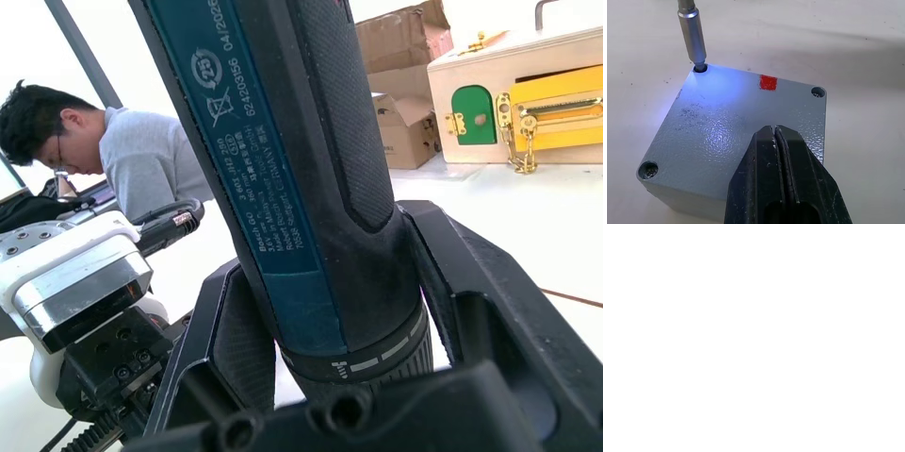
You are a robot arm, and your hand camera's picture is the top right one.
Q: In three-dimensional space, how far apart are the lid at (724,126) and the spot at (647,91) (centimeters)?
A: It comes to 10.1 cm.
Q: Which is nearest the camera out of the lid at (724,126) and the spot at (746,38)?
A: The lid at (724,126) is closer to the camera.
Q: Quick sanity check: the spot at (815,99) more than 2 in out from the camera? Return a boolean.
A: True
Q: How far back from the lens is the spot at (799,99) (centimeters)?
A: Approximately 11.9 cm.
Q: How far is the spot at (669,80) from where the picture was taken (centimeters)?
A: 18.2 cm.
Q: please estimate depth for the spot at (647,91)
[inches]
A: Roughly 6.8 in from the viewpoint.
